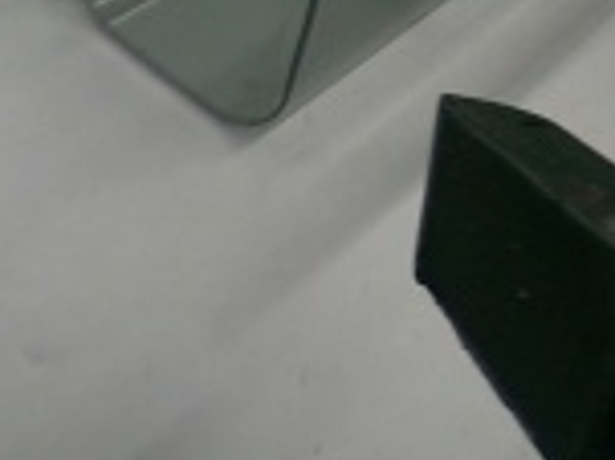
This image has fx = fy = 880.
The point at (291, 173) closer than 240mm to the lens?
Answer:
Yes
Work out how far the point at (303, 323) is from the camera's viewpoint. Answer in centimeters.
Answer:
16.0cm
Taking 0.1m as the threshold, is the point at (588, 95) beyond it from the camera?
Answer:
Yes
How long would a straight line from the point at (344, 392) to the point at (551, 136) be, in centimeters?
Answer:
6.8cm
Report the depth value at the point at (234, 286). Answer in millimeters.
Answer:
162mm
